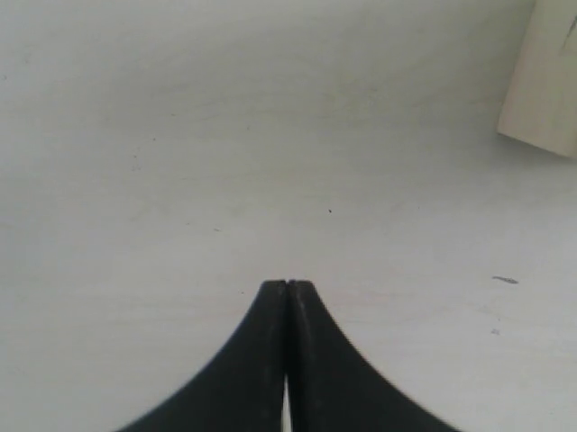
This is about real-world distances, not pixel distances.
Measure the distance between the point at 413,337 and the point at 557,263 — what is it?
0.287 feet

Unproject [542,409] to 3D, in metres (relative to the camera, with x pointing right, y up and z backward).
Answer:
(0.150, -0.126, -0.263)

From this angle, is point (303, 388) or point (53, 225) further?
point (53, 225)

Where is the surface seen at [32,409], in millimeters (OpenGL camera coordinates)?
(-179, -150, -313)

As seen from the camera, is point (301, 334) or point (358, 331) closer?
point (301, 334)

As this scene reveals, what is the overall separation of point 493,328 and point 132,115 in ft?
0.77

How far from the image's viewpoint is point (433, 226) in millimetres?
243

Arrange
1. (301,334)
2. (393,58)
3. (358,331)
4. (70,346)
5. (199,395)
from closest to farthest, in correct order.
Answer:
1. (199,395)
2. (301,334)
3. (393,58)
4. (358,331)
5. (70,346)

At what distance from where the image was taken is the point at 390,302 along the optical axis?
25.8 cm

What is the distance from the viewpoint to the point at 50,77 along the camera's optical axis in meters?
0.25

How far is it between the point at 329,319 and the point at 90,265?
225mm

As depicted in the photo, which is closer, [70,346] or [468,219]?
[468,219]

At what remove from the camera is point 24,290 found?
288 millimetres

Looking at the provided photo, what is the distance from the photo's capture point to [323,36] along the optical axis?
0.742 feet

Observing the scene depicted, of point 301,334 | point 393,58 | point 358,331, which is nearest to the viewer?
point 301,334

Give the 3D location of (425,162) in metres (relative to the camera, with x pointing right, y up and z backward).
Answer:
(0.073, 0.018, -0.235)

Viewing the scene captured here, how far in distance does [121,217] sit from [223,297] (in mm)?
78

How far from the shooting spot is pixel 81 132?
0.26m

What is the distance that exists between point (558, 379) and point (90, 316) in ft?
0.93

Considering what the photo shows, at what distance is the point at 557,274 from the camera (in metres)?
0.24

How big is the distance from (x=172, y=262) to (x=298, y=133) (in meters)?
0.11

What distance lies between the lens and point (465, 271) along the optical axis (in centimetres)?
24.7

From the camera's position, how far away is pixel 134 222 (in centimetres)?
26.6
